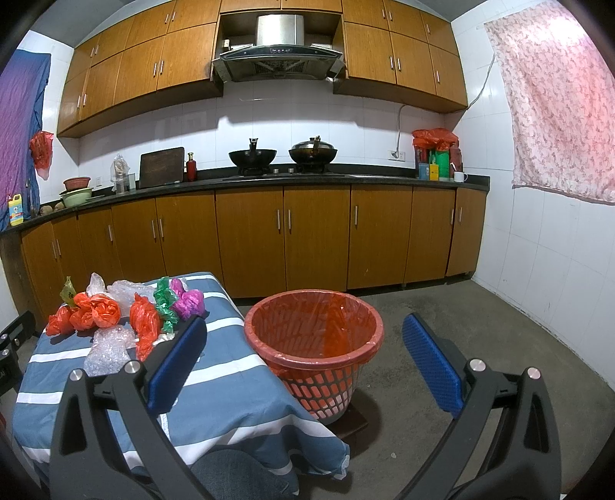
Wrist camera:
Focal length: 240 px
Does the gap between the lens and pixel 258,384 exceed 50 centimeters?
No.

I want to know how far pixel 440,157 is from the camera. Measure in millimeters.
Close to 1623 millimeters.

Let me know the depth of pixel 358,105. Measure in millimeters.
It's 1653 millimeters away.

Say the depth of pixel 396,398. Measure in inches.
Looks like 28.7 inches.

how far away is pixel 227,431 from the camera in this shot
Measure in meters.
Approximately 0.222 meters.

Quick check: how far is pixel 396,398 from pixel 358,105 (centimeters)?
The distance is about 199.3 centimeters.

